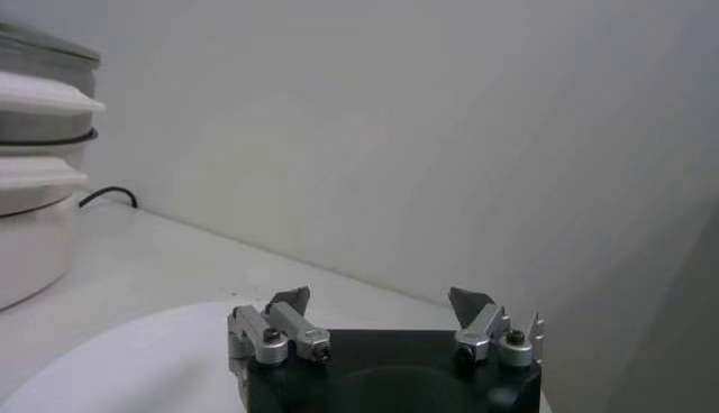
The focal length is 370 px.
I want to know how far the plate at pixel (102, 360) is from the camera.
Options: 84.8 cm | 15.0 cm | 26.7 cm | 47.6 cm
26.7 cm
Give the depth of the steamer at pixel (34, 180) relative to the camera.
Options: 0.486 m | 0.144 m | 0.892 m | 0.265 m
0.265 m
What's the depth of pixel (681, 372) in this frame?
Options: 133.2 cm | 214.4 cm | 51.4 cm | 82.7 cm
51.4 cm
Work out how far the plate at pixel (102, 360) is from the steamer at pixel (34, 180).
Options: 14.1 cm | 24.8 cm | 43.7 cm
14.1 cm
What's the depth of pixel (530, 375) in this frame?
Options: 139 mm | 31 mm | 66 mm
139 mm
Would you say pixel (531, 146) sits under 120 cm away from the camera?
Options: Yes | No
Yes
